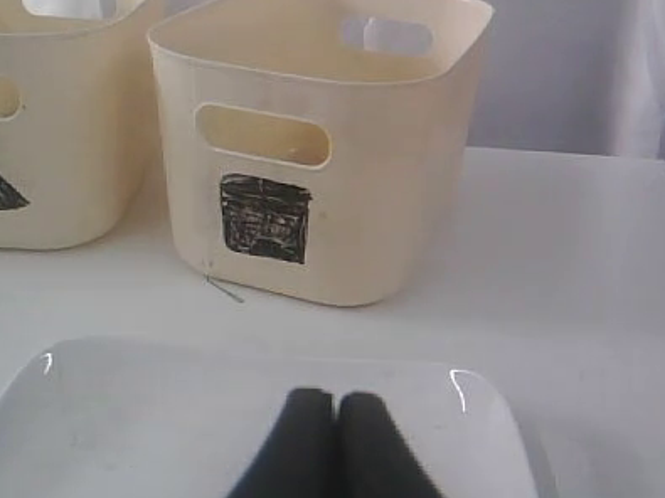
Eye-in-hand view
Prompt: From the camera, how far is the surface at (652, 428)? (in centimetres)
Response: 43.2cm

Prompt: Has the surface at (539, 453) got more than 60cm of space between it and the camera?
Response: no

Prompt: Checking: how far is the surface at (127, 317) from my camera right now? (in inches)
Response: 19.8in

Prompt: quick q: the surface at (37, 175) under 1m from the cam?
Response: yes

